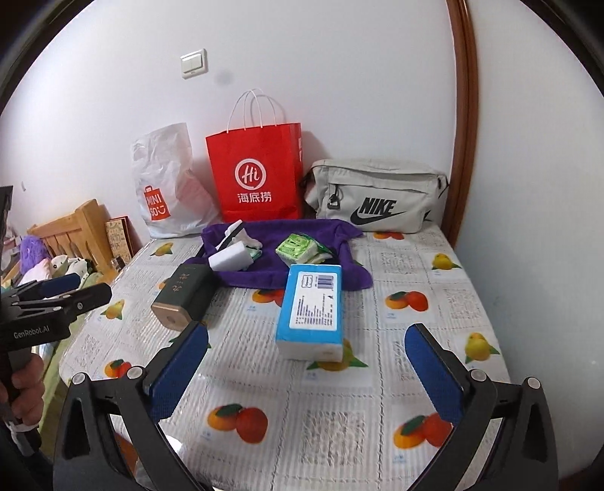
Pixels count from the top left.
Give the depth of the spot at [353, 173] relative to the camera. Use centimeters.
54.3
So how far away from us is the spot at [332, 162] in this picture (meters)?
0.542
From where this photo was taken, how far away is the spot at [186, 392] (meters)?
0.272
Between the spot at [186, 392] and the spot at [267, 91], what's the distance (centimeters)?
72.2
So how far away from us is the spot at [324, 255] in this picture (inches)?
17.9
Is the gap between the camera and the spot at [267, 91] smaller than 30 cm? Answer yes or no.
No
